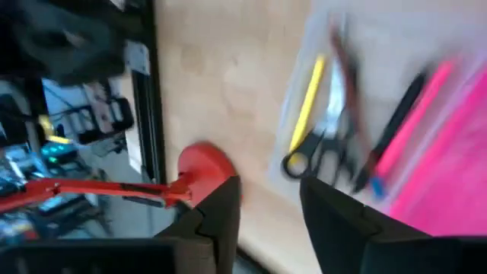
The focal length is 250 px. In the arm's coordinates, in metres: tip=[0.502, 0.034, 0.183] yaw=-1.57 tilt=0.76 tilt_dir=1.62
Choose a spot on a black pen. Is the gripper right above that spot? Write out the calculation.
Black pen: pixel (397, 114)
Going straight down, the gripper lands at: (387, 108)
Error right in the picture ~ 0.010 m
Error up in the picture ~ -0.003 m
Picture right, in the arm's axes = (cos(yaw), sin(yaw)) = (cos(-1.57), sin(-1.57)) = (0.001, -1.000)
Picture up, in the arm's axes = (-sin(yaw), cos(yaw)) = (1.000, 0.001)
Move = error right * picture right + error up * picture up = 0.010 * (0.001, -1.000) + (-0.003) * (1.000, 0.001) = (-0.003, -0.010) m
Goal = tip + move = (0.502, 0.034) + (-0.003, -0.010) = (0.499, 0.024) m
Length of the move = sqrt((-0.003)**2 + (-0.010)**2) = 0.010 m
Lined up (within 0.02 m)? 0.010 < 0.02, so yes
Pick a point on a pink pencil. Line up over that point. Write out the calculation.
Pink pencil: pixel (418, 117)
Going straight down, the gripper lands at: (387, 108)
Error right in the picture ~ 0.026 m
Error up in the picture ~ -0.003 m
Picture right, in the arm's axes = (cos(yaw), sin(yaw)) = (cos(-1.57), sin(-1.57)) = (0.001, -1.000)
Picture up, in the arm's axes = (-sin(yaw), cos(yaw)) = (1.000, 0.001)
Move = error right * picture right + error up * picture up = 0.026 * (0.001, -1.000) + (-0.003) * (1.000, 0.001) = (-0.003, -0.026) m
Goal = tip + move = (0.502, 0.034) + (-0.003, -0.026) = (0.499, 0.008) m
Length of the move = sqrt((-0.003)**2 + (-0.026)**2) = 0.026 m
Lined up before moving (within 0.02 m)? 0.026 >= 0.02, so no
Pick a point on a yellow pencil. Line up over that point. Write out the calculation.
Yellow pencil: pixel (308, 100)
Going straight down, the gripper lands at: (387, 108)
Error right in the picture ~ -0.079 m
Error up in the picture ~ -0.003 m
Picture right, in the arm's axes = (cos(yaw), sin(yaw)) = (cos(-1.57), sin(-1.57)) = (0.001, -1.000)
Picture up, in the arm's axes = (-sin(yaw), cos(yaw)) = (1.000, 0.001)
Move = error right * picture right + error up * picture up = -0.079 * (0.001, -1.000) + (-0.003) * (1.000, 0.001) = (-0.003, 0.079) m
Goal = tip + move = (0.502, 0.034) + (-0.003, 0.079) = (0.499, 0.113) m
Length of the move = sqrt((-0.003)**2 + 0.079**2) = 0.079 m
Lined up before moving (within 0.02 m)? 0.079 >= 0.02, so no
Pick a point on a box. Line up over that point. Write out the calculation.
Box: pixel (426, 46)
Going straight down, the gripper lands at: (387, 108)
Error right in the picture ~ 0.019 m
Error up in the picture ~ 0.055 m
Picture right, in the arm's axes = (cos(yaw), sin(yaw)) = (cos(-1.57), sin(-1.57)) = (0.001, -1.000)
Picture up, in the arm's axes = (-sin(yaw), cos(yaw)) = (1.000, 0.001)
Move = error right * picture right + error up * picture up = 0.019 * (0.001, -1.000) + 0.055 * (1.000, 0.001) = (0.055, -0.019) m
Goal = tip + move = (0.502, 0.034) + (0.055, -0.019) = (0.557, 0.015) m
Length of the move = sqrt(0.055**2 + (-0.019)**2) = 0.058 m
Lined up before moving (within 0.02 m)? 0.058 >= 0.02, so no
